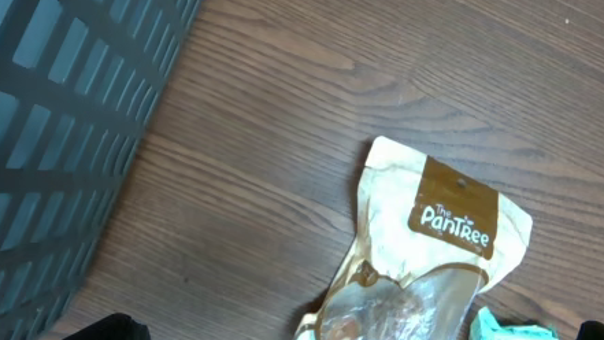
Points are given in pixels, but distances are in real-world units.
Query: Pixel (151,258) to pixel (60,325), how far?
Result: 83 mm
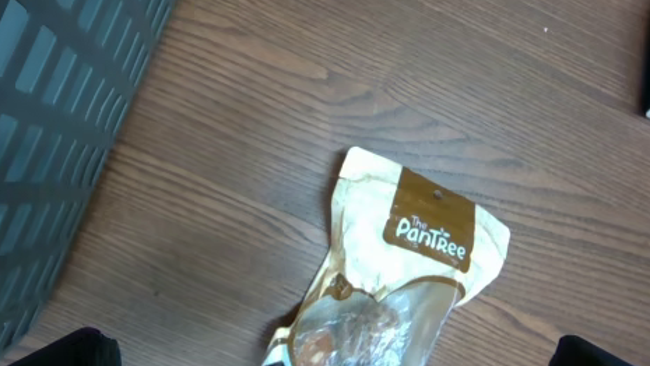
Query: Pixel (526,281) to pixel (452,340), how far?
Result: 83 mm
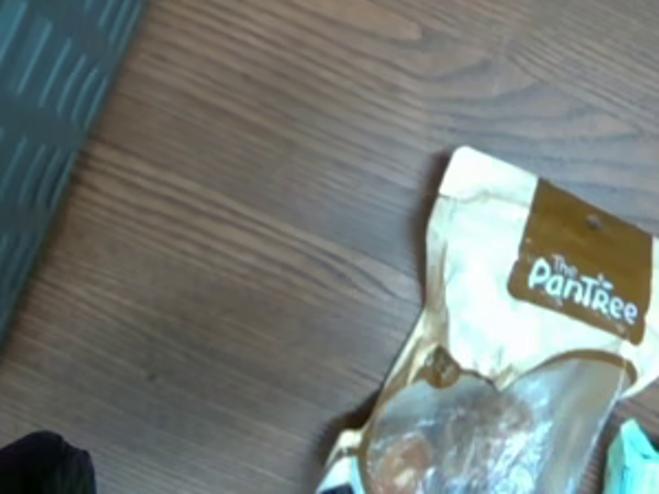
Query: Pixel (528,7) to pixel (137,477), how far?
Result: 315 mm
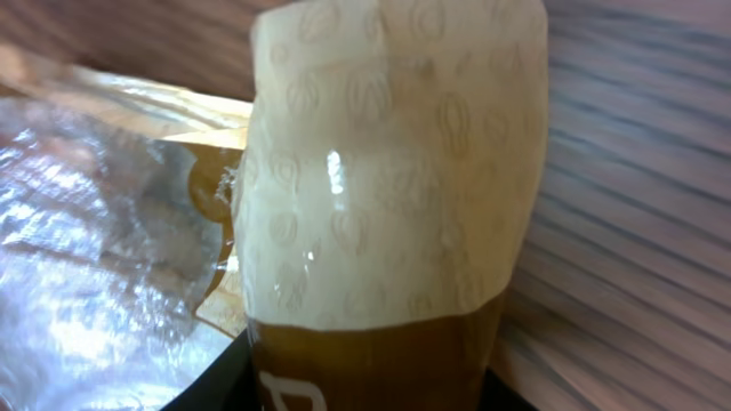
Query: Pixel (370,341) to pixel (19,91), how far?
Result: 156 mm
